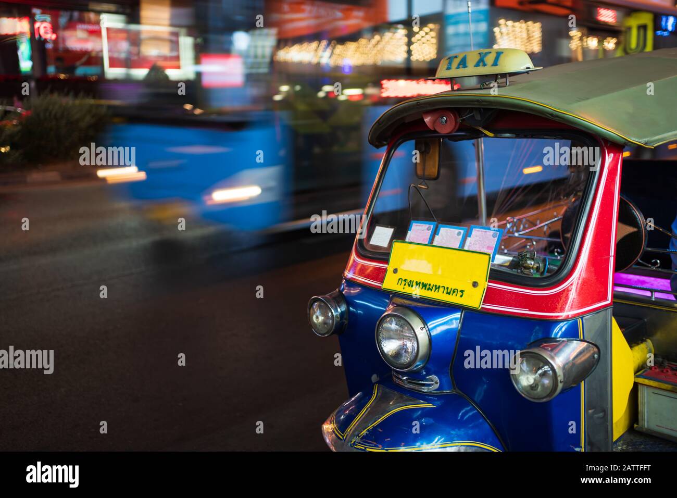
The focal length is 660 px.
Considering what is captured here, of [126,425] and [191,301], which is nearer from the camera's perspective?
[126,425]

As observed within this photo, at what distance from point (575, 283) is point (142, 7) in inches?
263

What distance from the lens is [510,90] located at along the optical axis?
8.57ft

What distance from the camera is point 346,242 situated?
8.93 metres

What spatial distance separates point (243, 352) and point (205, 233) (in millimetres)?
3792

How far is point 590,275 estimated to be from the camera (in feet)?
8.13

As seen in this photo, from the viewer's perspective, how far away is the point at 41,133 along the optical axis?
13383 mm

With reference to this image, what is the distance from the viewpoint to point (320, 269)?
753 cm

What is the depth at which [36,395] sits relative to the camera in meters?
4.50

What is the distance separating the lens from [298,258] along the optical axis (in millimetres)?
8094

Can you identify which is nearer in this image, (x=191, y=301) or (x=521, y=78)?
(x=521, y=78)

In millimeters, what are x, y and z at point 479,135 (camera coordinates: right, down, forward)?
(602, -484, 2805)

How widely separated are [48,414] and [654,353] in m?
3.62

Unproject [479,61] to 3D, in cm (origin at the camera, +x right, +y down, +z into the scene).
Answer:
(61, -80, 281)

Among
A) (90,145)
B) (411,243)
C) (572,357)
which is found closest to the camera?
(572,357)

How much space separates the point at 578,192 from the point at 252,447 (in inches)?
90.8

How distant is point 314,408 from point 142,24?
17.8 ft

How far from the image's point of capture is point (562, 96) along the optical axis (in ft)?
8.36

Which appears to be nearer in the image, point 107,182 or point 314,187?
point 314,187

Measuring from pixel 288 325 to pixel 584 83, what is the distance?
11.9ft

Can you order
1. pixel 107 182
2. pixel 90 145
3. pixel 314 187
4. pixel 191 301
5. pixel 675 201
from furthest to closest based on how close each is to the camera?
1. pixel 90 145
2. pixel 107 182
3. pixel 314 187
4. pixel 191 301
5. pixel 675 201

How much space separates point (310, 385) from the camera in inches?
182

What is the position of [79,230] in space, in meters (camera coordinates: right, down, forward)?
(-3.65, -0.26, 9.24)
